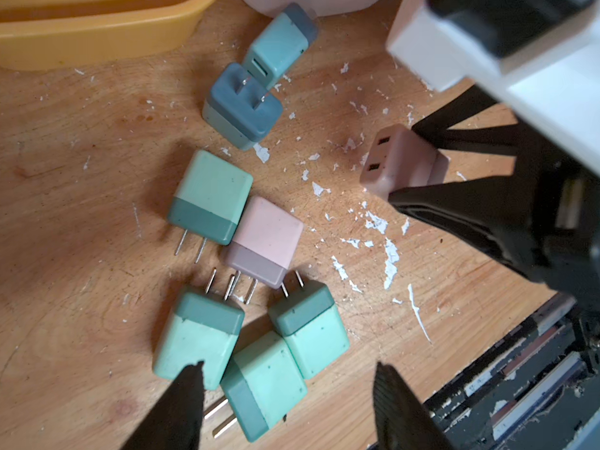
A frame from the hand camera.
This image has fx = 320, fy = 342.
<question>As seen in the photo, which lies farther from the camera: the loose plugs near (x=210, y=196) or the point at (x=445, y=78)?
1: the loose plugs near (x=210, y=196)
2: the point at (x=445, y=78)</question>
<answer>1</answer>
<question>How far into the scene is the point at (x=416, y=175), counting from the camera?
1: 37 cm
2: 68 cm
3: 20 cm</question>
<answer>3</answer>
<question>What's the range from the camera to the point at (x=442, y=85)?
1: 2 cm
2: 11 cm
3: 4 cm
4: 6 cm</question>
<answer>2</answer>
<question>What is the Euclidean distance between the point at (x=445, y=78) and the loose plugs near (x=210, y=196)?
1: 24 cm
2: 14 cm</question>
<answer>2</answer>
